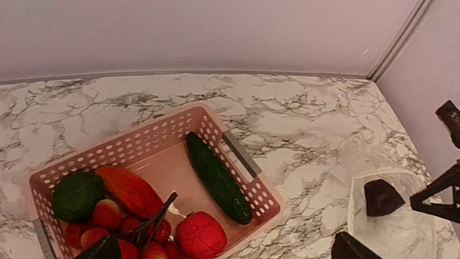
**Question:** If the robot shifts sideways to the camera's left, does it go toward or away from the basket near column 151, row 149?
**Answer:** toward

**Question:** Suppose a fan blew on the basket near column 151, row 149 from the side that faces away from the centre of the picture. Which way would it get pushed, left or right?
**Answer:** right

